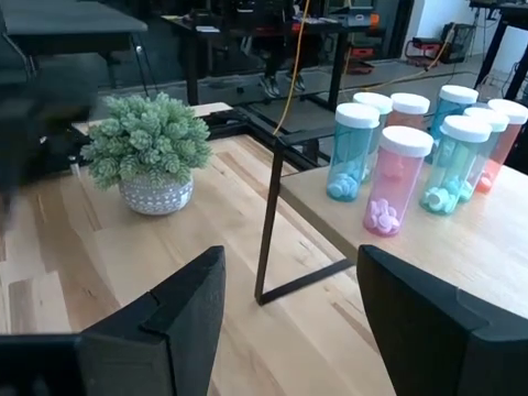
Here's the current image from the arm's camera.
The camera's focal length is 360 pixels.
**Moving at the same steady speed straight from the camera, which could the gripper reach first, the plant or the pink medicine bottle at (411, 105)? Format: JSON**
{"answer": "the pink medicine bottle"}

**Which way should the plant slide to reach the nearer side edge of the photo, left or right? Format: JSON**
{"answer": "left"}

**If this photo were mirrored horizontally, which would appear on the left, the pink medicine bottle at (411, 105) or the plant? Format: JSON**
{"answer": "the pink medicine bottle"}

